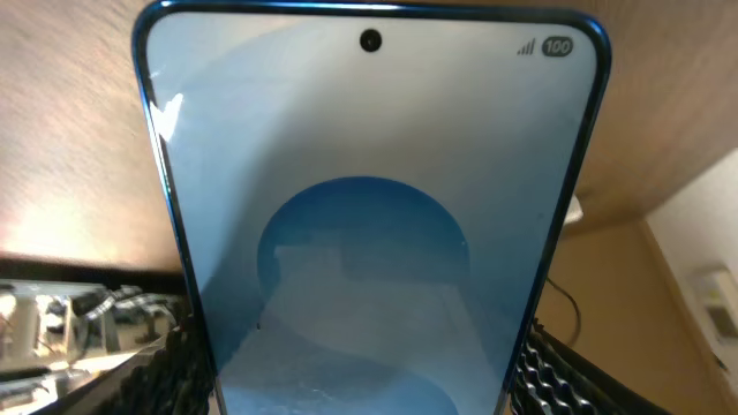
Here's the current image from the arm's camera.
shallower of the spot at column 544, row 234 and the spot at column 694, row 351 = spot at column 544, row 234
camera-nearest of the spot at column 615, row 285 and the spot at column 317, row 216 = spot at column 317, row 216
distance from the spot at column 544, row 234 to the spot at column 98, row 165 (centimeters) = 27
